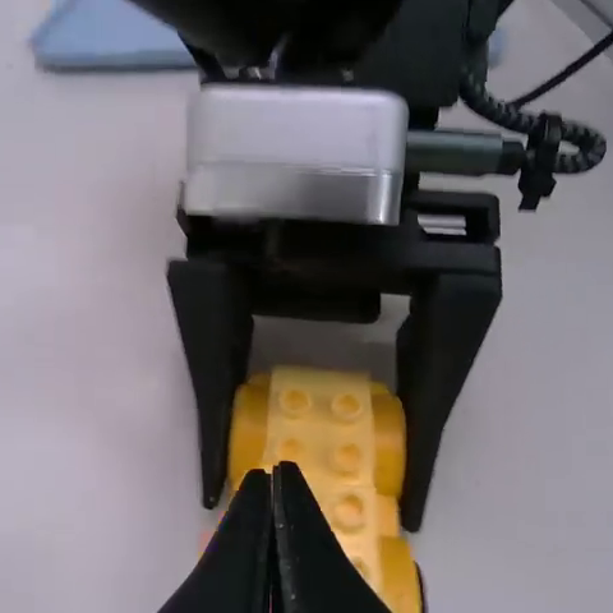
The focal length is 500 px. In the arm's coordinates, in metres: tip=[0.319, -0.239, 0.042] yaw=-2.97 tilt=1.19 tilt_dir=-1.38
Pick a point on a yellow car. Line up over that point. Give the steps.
Yellow car: pixel (322, 433)
Going straight down, the gripper lands at: (288, 593)
Error right in the picture ≈ 0.013 m
Error up in the picture ≈ 0.033 m
Picture right, in the arm's axes = (cos(yaw), sin(yaw)) = (cos(-2.97), sin(-2.97)) = (-0.985, -0.171)
Picture up, in the arm's axes = (-sin(yaw), cos(yaw)) = (0.171, -0.985)
Move = error right * picture right + error up * picture up = 0.013 * (-0.985, -0.171) + 0.033 * (0.171, -0.985) = (-0.007, -0.035) m
Goal = tip + move = (0.319, -0.239) + (-0.007, -0.035) = (0.312, -0.274) m
Distance to move = sqrt((-0.007)^2 + (-0.035)^2) = 0.036 m
Lined up already (within 0.02 m)? 0.036 >= 0.02, so no
